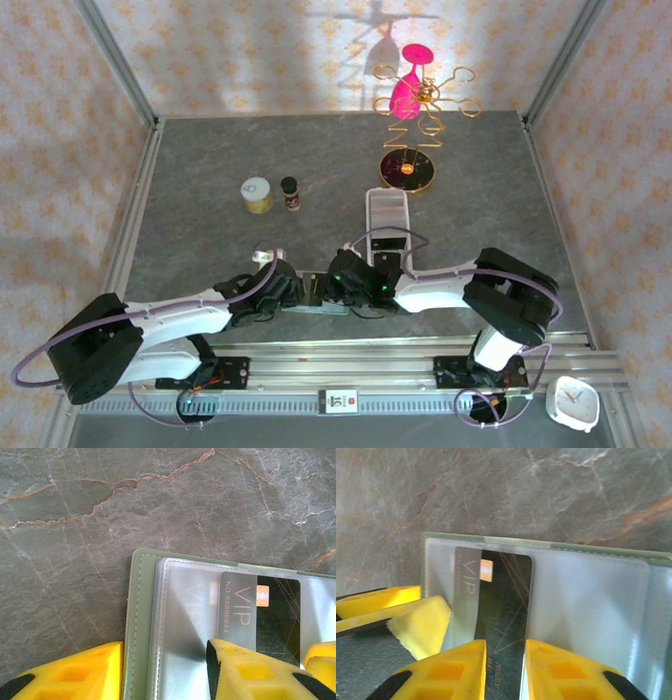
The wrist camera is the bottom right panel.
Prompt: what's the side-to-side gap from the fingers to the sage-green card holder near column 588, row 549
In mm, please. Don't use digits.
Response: right: thirty-three millimetres

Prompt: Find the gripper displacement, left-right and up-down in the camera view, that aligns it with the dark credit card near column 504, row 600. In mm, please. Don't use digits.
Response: left: one millimetre; up: fifteen millimetres

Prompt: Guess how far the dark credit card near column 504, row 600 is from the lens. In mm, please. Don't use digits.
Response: one hundred three millimetres

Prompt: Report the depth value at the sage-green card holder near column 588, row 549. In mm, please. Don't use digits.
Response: eighty-three millimetres

